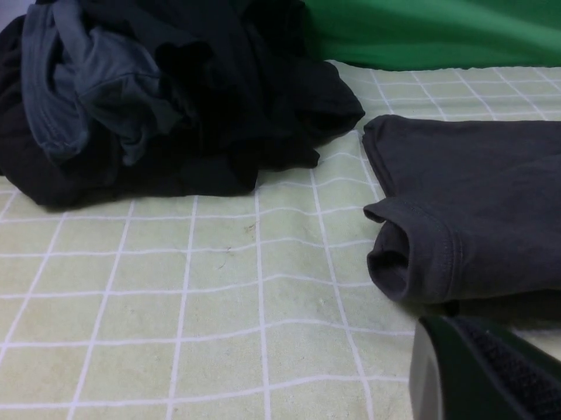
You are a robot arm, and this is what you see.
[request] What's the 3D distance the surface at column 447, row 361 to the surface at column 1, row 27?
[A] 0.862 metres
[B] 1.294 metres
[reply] A
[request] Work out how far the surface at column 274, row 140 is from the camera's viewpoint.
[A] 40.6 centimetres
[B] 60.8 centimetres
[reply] A
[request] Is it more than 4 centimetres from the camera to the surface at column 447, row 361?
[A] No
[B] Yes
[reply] B
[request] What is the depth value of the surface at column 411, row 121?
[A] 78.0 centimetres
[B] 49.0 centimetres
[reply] B
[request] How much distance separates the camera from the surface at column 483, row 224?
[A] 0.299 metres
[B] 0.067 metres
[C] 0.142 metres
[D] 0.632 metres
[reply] A
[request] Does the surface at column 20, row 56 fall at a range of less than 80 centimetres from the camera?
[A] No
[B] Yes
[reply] B
